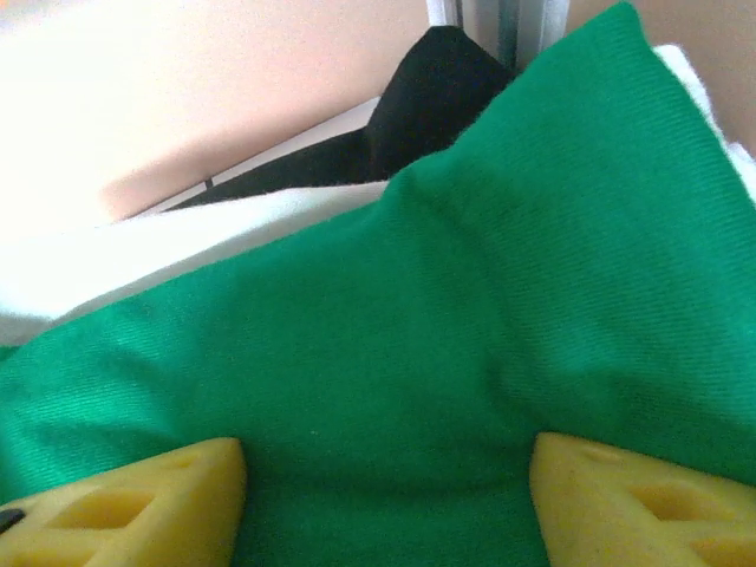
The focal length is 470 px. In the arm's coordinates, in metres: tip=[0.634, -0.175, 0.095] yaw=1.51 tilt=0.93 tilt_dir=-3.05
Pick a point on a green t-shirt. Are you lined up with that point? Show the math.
Green t-shirt: pixel (473, 295)
Where the gripper would land if lowered vertically: (387, 460)
Gap right in the picture ≈ 0.020 m
Gap up in the picture ≈ 0.026 m
Picture right, in the arm's axes = (cos(yaw), sin(yaw)) = (cos(1.51), sin(1.51)) = (0.061, 0.998)
Picture up, in the arm's axes = (-sin(yaw), cos(yaw)) = (-0.998, 0.061)
Move = gap right × picture right + gap up × picture up = 0.020 × (0.061, 0.998) + 0.026 × (-0.998, 0.061) = (-0.025, 0.022) m
Goal = tip + move = (0.634, -0.175) + (-0.025, 0.022) = (0.609, -0.153) m
Length of the move = √((-0.025)² + 0.022²) = 0.033 m
Lined up (within 0.02 m)? 0.033 ≥ 0.02, so no
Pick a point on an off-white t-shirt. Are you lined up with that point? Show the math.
Off-white t-shirt: pixel (178, 248)
Where the gripper would land if lowered vertically: (387, 460)
Gap right in the picture ≈ -0.046 m
Gap up in the picture ≈ 0.047 m
Picture right, in the arm's axes = (cos(yaw), sin(yaw)) = (cos(1.51), sin(1.51)) = (0.061, 0.998)
Picture up, in the arm's axes = (-sin(yaw), cos(yaw)) = (-0.998, 0.061)
Move = gap right × picture right + gap up × picture up = -0.046 × (0.061, 0.998) + 0.047 × (-0.998, 0.061) = (-0.050, -0.043) m
Goal = tip + move = (0.634, -0.175) + (-0.050, -0.043) = (0.584, -0.218) m
Length of the move = √((-0.050)² + (-0.043)²) = 0.066 m
Lined up (within 0.02 m)? 0.066 ≥ 0.02, so no
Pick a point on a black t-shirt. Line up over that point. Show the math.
Black t-shirt: pixel (425, 96)
Where the gripper would land if lowered vertically: (387, 460)
Gap right in the picture ≈ 0.014 m
Gap up in the picture ≈ 0.097 m
Picture right, in the arm's axes = (cos(yaw), sin(yaw)) = (cos(1.51), sin(1.51)) = (0.061, 0.998)
Picture up, in the arm's axes = (-sin(yaw), cos(yaw)) = (-0.998, 0.061)
Move = gap right × picture right + gap up × picture up = 0.014 × (0.061, 0.998) + 0.097 × (-0.998, 0.061) = (-0.096, 0.020) m
Goal = tip + move = (0.634, -0.175) + (-0.096, 0.020) = (0.538, -0.155) m
Length of the move = √((-0.096)² + 0.020²) = 0.098 m
Already lined up (within 0.02 m)? 0.098 ≥ 0.02, so no
